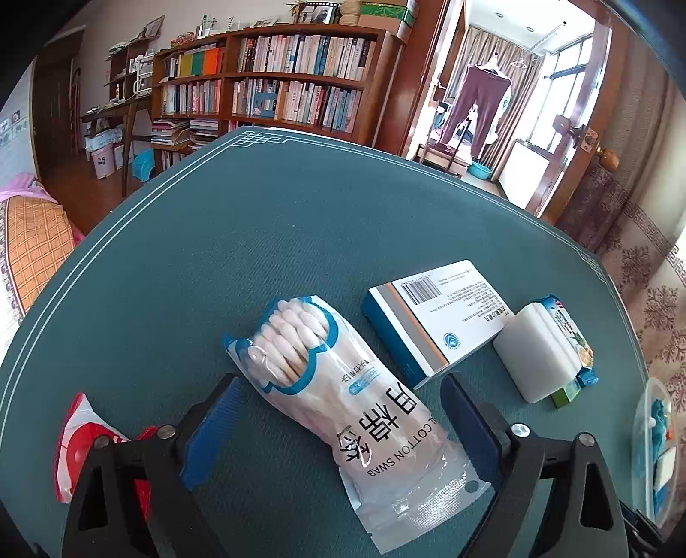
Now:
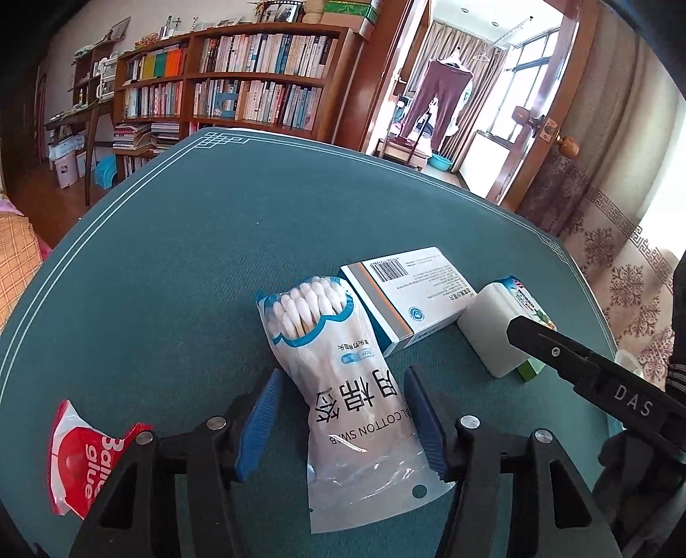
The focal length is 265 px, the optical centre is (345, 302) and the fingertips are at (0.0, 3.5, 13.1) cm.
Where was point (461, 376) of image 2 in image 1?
[496, 401]
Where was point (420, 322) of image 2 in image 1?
[456, 350]
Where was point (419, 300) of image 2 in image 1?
[454, 325]
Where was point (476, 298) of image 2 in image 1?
[514, 319]
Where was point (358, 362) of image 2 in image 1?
[367, 388]
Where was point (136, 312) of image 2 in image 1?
[164, 311]
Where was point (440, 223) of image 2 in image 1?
[479, 234]
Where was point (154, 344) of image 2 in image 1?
[181, 346]
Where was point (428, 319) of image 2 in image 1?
[464, 347]
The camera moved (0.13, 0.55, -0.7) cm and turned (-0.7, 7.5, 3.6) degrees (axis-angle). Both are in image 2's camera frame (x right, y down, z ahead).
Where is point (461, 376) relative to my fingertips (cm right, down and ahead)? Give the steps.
In image 1: (496, 401)
Lens distortion: too large to triangulate
Estimated depth ≈ 16.9 cm
Right of the camera ≈ 8.3 cm
Down from the camera ≈ 5.3 cm
Offset = (right, down, depth) − fingertips = (8.3, 5.3, 16.9) − (0.0, 3.5, 13.1) = (8.3, 1.8, 3.8) cm
Between the fingers? no
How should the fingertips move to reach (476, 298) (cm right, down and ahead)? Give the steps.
In image 1: (514, 319)
Lens distortion: too large to triangulate
Estimated depth ≈ 17.5 cm
Right of the camera ≈ 9.5 cm
Down from the camera ≈ -0.3 cm
Offset = (right, down, depth) − fingertips = (9.5, -0.3, 17.5) − (0.0, 3.5, 13.1) = (9.5, -3.8, 4.4) cm
Between the fingers? no
